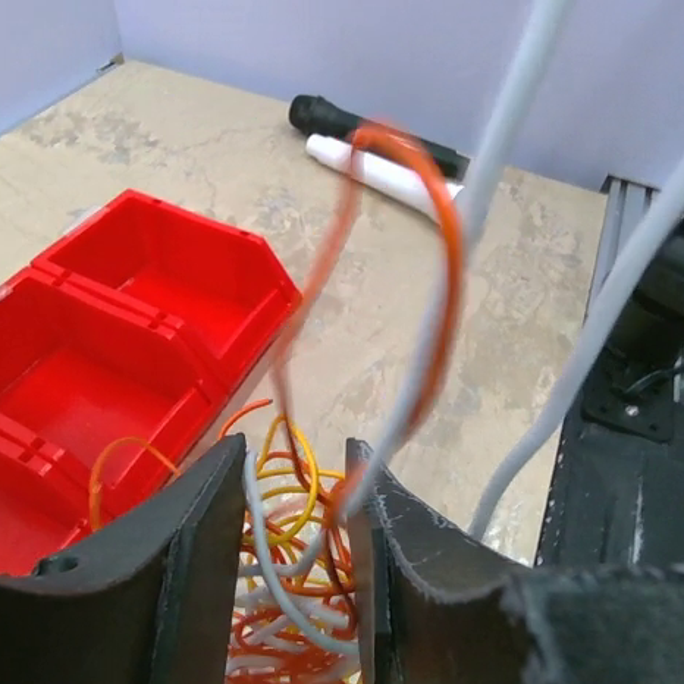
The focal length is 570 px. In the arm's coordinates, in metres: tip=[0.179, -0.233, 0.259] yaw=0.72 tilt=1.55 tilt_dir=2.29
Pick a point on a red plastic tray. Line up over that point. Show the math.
Red plastic tray: pixel (187, 270)
Where the gripper would land: (290, 673)
Error right in the picture ≈ -0.105 m
Error up in the picture ≈ 0.329 m
Picture right, in the arm's axes = (cos(yaw), sin(yaw)) = (cos(0.72), sin(0.72)) = (0.752, 0.659)
Picture up, in the arm's axes = (-sin(yaw), cos(yaw)) = (-0.659, 0.752)
Move = error right × picture right + error up × picture up = -0.105 × (0.752, 0.659) + 0.329 × (-0.659, 0.752) = (-0.296, 0.178) m
Goal = tip + move = (0.179, -0.233) + (-0.296, 0.178) = (-0.117, -0.055) m
Distance to move = √((-0.296)² + 0.178²) = 0.345 m
Lined up to begin with (within 0.02 m)? 0.345 ≥ 0.02, so no
